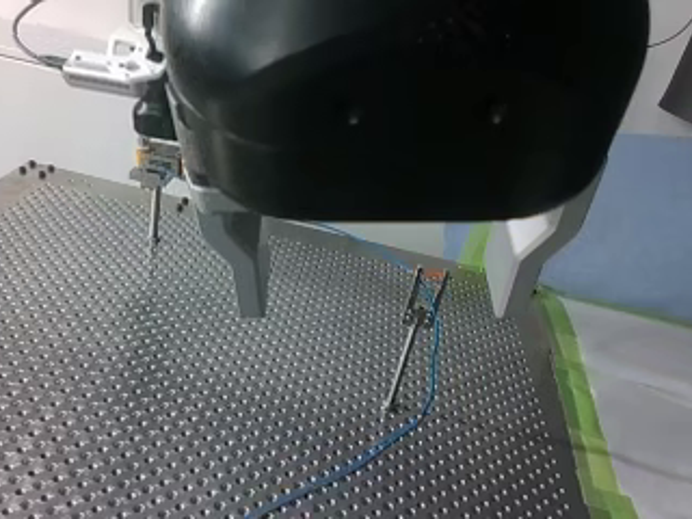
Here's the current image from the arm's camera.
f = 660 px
Q: Is the clip post at x=401, y=362 in excess of 40 centimetres from the lens? Reply YES or NO.
A: YES
Q: What's the front-to-back distance from the forked clip at x=418, y=312 to the spot at pixel x=669, y=403, relative to the camera, in cm? A rough figure will do.
A: 20 centimetres
Q: Which of the spot at pixel x=152, y=329 and the spot at pixel x=111, y=427 is at the greater distance from the camera?
A: the spot at pixel x=152, y=329
Q: the depth at the spot at pixel x=126, y=187, in cm? A rough figure will do.
A: 103 centimetres
Q: What is the depth value of the spot at pixel x=113, y=305, in cm? A rough figure will do.
A: 74 centimetres
Q: What depth does the camera see the spot at pixel x=457, y=316 at, in cm? A rough figure will do.
A: 89 centimetres
